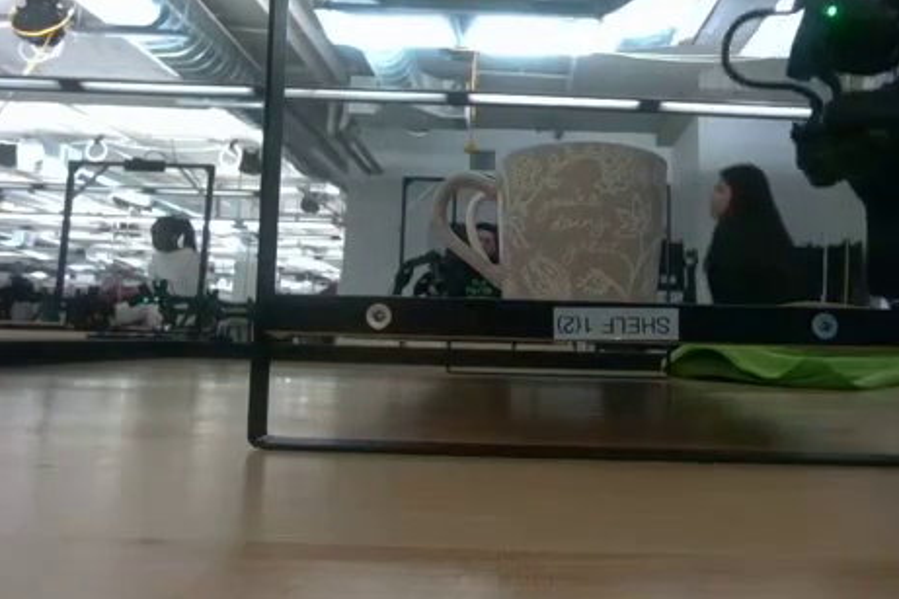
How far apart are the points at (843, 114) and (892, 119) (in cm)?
2.9
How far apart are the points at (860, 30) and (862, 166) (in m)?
0.10
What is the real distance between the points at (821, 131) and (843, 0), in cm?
12.4
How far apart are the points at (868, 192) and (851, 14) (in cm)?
12.8
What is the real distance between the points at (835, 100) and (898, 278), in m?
0.13
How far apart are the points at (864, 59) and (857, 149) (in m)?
0.06
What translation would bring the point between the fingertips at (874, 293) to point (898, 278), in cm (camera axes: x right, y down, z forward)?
1.3, -1.0, -0.5
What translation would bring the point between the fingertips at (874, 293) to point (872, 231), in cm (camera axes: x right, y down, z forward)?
-0.2, -4.2, -0.1
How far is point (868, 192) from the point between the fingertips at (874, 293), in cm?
6.8
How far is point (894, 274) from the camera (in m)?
0.41
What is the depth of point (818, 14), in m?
0.45
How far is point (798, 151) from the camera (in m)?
0.48
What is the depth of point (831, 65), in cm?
46.7
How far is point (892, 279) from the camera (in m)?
0.42
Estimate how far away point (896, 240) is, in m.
0.41
